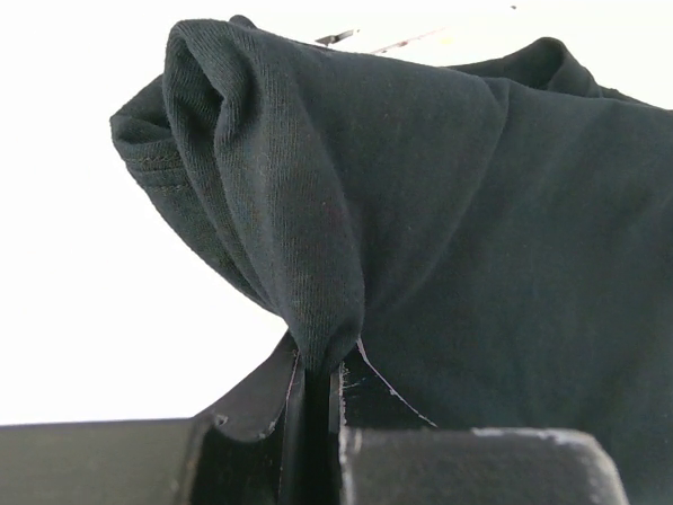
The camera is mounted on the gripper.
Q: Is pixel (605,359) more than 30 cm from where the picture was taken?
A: no
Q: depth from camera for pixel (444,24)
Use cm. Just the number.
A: 34.5
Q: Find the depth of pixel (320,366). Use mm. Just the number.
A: 98
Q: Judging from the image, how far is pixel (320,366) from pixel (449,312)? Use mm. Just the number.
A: 93
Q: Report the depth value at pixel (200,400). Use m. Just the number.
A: 0.391
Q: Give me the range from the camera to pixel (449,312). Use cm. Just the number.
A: 17.6
